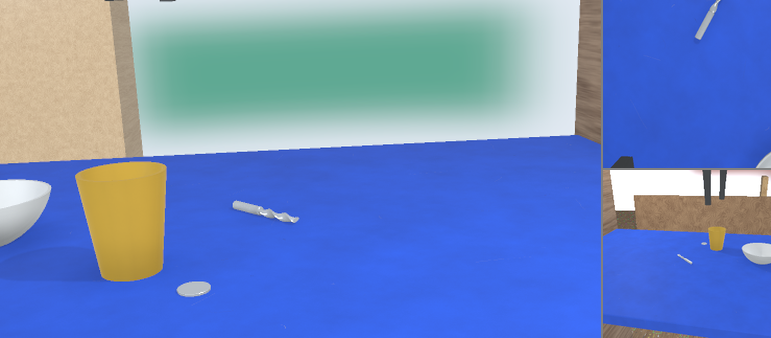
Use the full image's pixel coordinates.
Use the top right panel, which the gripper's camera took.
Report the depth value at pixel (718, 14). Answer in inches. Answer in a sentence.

Pixel (718, 14) sits 13.6 inches from the camera.

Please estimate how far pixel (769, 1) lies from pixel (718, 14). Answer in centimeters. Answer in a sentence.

A straight line from pixel (769, 1) to pixel (718, 14) would be 7.4 centimeters long.

